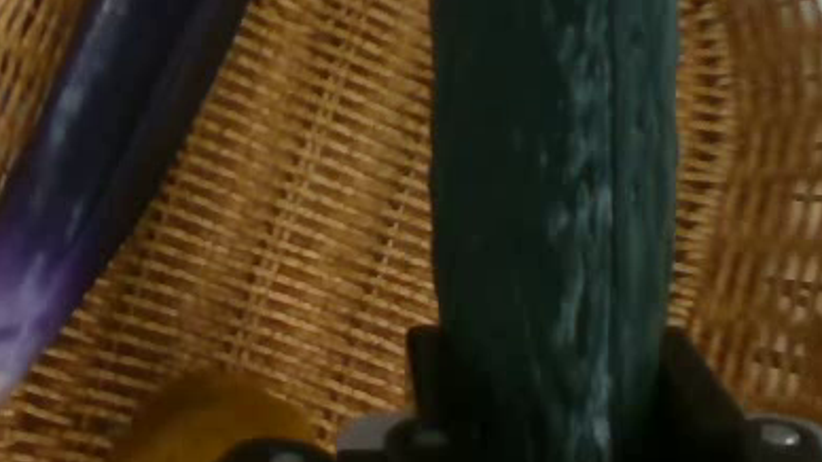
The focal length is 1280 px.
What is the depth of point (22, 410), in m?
0.353
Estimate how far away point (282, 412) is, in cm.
32.7
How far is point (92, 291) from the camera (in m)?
0.357
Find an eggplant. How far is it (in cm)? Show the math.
Position in the image: (94, 168)
Edges: (38, 124), (159, 181)
Size in pixels = √((159 − 38)² + (181 − 124)²) = 134 px
True size ≈ 3.6 cm
Distance = focal length × true size / size in pixels = 1280 × 3.6 / 134 = 34.4 cm
